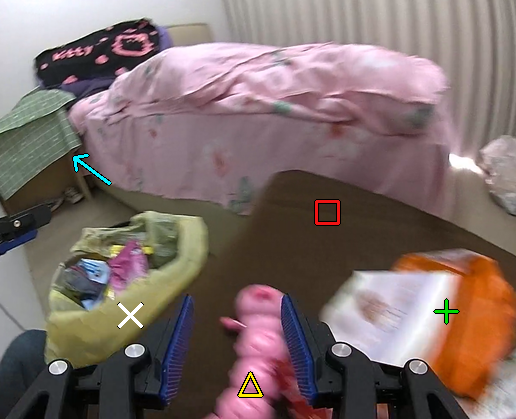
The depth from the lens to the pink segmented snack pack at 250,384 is 14 centimeters.
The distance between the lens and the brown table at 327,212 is 33 centimeters.
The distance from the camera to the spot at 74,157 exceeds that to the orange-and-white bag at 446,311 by 125 centimeters.
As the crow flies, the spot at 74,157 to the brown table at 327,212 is 166 centimeters.
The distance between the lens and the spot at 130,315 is 20 centimeters.
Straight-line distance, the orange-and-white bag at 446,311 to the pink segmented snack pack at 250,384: 14 centimeters.
